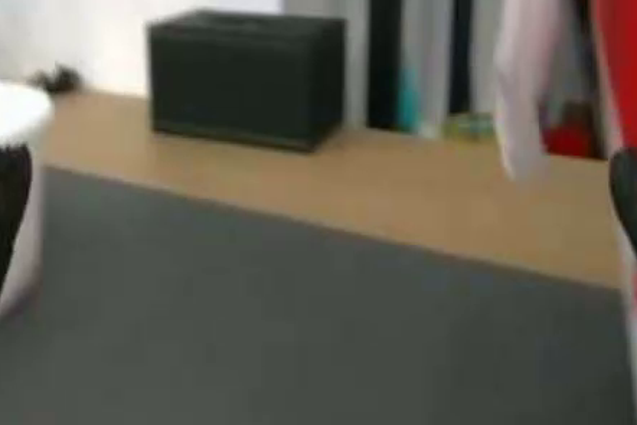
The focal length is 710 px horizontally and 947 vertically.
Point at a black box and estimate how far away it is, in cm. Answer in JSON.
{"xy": [235, 78], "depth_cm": 76.7}
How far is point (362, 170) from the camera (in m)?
0.71
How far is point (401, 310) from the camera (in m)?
0.47
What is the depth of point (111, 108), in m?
0.92
